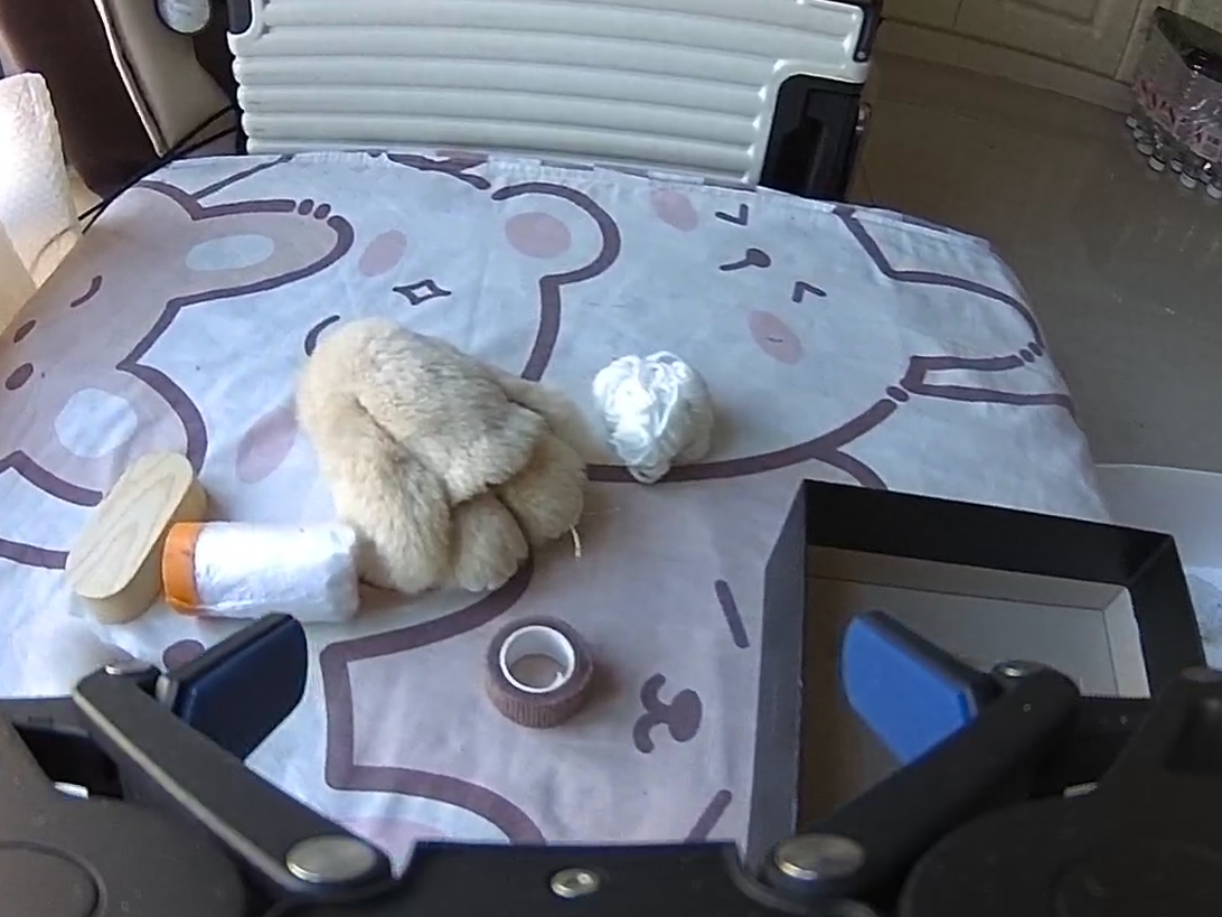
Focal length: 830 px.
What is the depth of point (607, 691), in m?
0.321
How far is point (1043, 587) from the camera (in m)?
0.354
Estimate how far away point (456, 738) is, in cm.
30.1
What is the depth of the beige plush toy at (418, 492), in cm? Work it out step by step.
True size ≈ 10.6 cm
Endpoints: (375, 584), (480, 361)
Size in the image = √((480 - 375)² + (584 - 361)²) = 246 px
Depth = focal length × true size / size in the image = 830 × 10.6 / 246 = 35.8 cm
